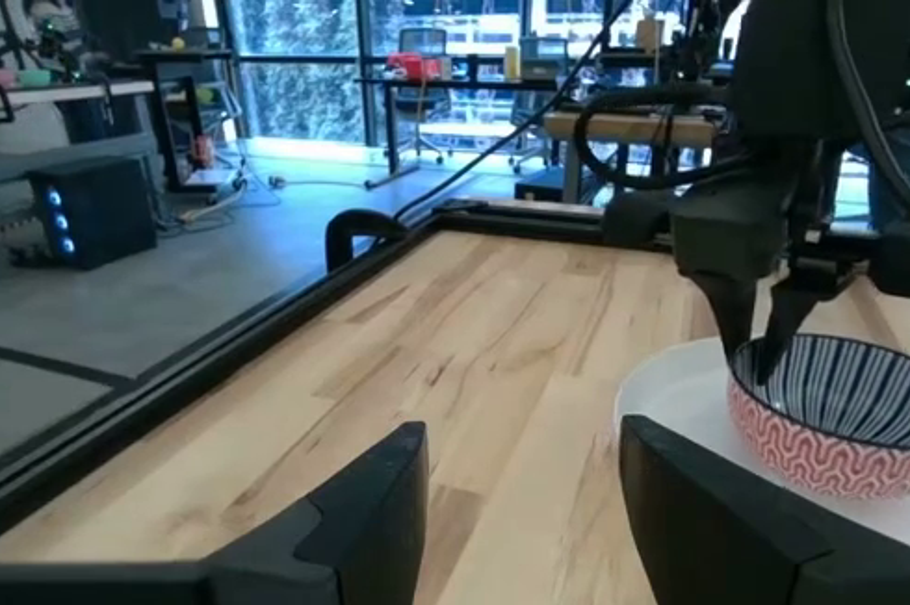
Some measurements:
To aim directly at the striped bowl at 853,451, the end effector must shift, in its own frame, down.
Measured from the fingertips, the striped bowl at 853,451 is 238 mm away.
